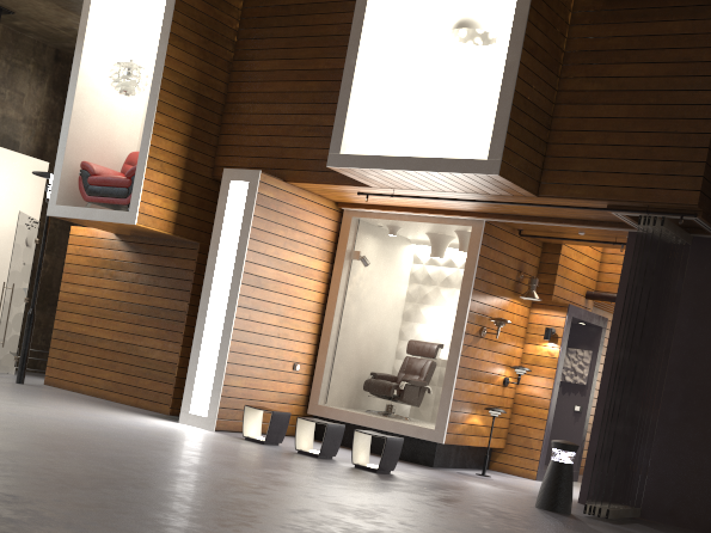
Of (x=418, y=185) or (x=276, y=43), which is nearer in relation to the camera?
(x=418, y=185)

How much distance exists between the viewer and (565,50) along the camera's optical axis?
36.5ft

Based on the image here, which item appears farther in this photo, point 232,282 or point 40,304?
point 40,304

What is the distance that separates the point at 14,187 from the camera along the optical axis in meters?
15.3

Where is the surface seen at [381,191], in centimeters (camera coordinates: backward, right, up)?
(-1233, 29, 84)

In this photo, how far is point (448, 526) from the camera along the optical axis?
7834mm

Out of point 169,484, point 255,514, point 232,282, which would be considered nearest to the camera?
point 255,514

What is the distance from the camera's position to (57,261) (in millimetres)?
17001

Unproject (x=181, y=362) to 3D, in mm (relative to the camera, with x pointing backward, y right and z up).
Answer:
(-13301, -2215, -1215)

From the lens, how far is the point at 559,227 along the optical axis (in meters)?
12.7

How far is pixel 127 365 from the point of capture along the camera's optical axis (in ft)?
45.1

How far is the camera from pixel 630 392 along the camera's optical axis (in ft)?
34.0

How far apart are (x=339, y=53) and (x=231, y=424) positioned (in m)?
4.54

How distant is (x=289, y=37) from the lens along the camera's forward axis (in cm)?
1319

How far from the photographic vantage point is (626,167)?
34.6 ft

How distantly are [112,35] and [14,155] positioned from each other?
2662mm

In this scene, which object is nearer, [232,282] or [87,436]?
[87,436]

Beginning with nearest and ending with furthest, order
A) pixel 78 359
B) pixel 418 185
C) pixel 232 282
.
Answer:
1. pixel 418 185
2. pixel 232 282
3. pixel 78 359

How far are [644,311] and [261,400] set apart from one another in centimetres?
473

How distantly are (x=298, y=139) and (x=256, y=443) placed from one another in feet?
12.2

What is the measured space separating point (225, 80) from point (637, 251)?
5.69 m

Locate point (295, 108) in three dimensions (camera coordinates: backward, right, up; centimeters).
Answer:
(-1292, -72, 188)

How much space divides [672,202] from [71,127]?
734cm
